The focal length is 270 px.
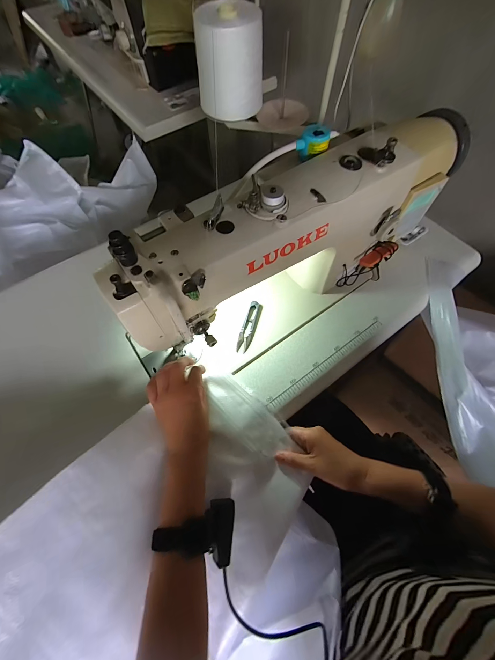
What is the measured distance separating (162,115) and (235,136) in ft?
1.242

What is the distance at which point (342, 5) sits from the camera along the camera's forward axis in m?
0.485

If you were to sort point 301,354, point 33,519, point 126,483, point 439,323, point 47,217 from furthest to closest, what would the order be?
point 47,217 → point 439,323 → point 301,354 → point 126,483 → point 33,519

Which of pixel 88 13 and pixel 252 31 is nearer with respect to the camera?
pixel 252 31

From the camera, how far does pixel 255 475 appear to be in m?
0.390

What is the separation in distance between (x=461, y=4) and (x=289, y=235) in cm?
85.0

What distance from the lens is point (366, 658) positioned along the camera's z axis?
0.243 meters

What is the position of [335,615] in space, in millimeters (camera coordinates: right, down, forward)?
(115, 370, 345)

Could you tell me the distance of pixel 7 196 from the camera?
0.808m

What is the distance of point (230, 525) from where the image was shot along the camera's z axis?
1.170 ft

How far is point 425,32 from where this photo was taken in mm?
703

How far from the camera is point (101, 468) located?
33.8 centimetres

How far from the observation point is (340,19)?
1.643 ft

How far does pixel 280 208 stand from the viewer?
0.311 meters

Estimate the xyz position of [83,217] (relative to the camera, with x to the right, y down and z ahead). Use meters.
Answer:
(-0.547, -0.374, 0.886)

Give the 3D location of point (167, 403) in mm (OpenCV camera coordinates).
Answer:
(-113, 104, 375)

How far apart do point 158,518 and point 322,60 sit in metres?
0.880

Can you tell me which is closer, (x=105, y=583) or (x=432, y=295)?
(x=105, y=583)

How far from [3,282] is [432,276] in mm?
992

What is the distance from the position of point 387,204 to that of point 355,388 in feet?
2.059

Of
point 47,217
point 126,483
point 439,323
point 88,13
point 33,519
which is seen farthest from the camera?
point 88,13

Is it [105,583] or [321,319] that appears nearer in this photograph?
[105,583]

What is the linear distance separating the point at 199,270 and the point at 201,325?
0.285ft
